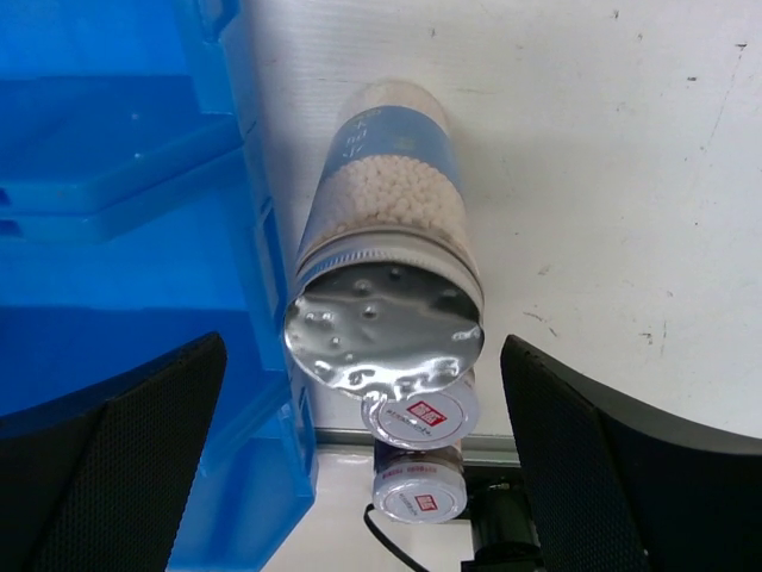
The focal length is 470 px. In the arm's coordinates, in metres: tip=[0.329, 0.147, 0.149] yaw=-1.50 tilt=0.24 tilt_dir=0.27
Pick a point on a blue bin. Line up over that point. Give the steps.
Blue bin: at (141, 244)
Going straight down, the gripper lands at: (361, 345)
Gap right in the image ≈ -0.152 m
Gap up in the image ≈ -0.050 m, ignoring height (the point only appears above the landing spot because of the viewpoint)
Image right, in the arm's axes = (cos(yaw), sin(yaw)) = (cos(-1.50), sin(-1.50)) = (0.071, -0.997)
Image up, in the arm's axes = (-sin(yaw), cos(yaw)) = (0.997, 0.071)
Move = gap right × image right + gap up × image up = -0.152 × (0.071, -0.997) + (-0.050) × (0.997, 0.071) = (-0.061, 0.148) m
Target = tip + move = (0.329, 0.147) + (-0.061, 0.148) = (0.268, 0.295) m
Distance to move = √((-0.061)² + 0.148²) = 0.160 m
Lined up before moving (within 0.02 m)? 0.160 ≥ 0.02, so no
